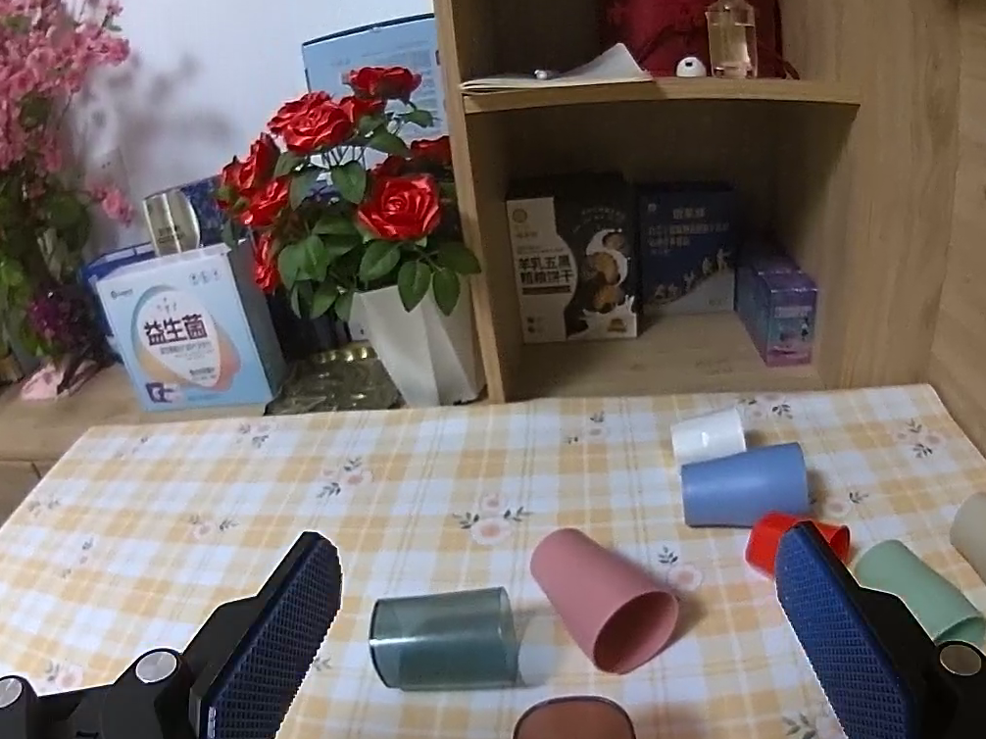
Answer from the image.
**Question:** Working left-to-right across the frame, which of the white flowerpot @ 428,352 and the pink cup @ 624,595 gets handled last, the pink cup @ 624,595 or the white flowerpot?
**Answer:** the pink cup

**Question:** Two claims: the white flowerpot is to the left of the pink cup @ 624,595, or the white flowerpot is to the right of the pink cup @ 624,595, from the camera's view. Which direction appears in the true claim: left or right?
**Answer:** left

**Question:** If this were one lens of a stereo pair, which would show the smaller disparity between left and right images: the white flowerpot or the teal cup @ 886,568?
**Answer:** the white flowerpot

